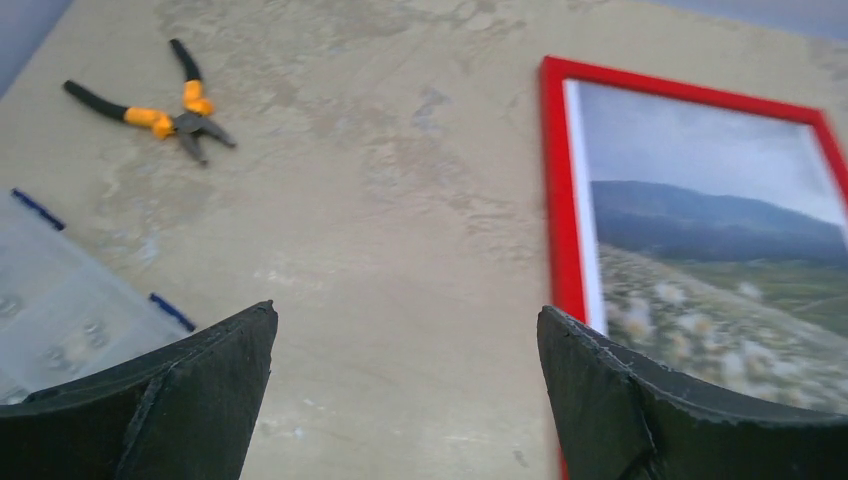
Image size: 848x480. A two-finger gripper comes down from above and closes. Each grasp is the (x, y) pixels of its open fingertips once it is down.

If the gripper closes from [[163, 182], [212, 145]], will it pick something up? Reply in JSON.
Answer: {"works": false, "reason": "off_balance"}

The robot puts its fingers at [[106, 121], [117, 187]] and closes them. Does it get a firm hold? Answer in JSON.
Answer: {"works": false, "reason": "finger_hits_object"}

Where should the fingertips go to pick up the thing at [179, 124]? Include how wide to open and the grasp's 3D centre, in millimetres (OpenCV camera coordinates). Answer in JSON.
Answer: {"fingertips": [[134, 140], [216, 101]], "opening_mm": 72, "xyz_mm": [-213, -104, 358]}

